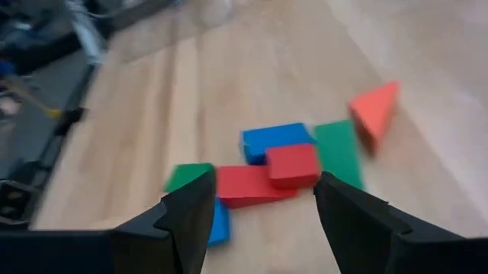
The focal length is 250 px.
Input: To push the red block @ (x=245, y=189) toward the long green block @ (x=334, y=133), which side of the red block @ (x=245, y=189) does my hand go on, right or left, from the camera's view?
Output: left
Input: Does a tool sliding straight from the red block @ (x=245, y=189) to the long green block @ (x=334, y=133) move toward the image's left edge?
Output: no
